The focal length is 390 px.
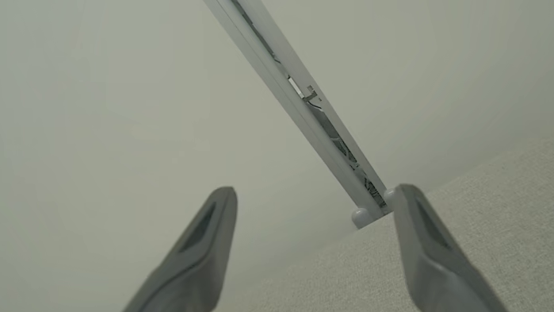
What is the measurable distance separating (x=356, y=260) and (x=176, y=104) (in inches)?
18.17

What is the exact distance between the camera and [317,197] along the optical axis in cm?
78.3

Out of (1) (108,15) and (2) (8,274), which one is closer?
(1) (108,15)

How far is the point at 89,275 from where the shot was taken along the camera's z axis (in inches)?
35.88

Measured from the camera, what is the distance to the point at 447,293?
0.07m

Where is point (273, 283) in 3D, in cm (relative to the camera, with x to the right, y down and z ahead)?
(-0.5, 17.0, 51.6)

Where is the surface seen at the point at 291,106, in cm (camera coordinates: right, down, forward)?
(2.6, -9.0, 71.9)

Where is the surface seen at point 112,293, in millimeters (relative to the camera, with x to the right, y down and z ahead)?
(-381, 318, 927)

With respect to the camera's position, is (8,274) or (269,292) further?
(8,274)

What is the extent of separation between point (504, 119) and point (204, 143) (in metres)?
0.56

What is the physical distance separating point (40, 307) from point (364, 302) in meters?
0.91

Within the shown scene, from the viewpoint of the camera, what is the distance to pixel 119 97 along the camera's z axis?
74.3cm

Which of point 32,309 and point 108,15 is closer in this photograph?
point 108,15

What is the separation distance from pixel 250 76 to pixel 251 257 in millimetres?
393

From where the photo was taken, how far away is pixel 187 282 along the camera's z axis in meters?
0.08

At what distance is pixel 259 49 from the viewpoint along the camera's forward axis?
2.255 ft

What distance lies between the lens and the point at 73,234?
2.856 feet

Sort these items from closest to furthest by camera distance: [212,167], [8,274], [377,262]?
[377,262], [212,167], [8,274]

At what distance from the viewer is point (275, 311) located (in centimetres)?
44.9

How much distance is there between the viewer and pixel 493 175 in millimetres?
405

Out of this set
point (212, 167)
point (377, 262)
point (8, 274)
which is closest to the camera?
point (377, 262)

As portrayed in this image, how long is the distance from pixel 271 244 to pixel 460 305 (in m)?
0.79

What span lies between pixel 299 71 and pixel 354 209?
301mm
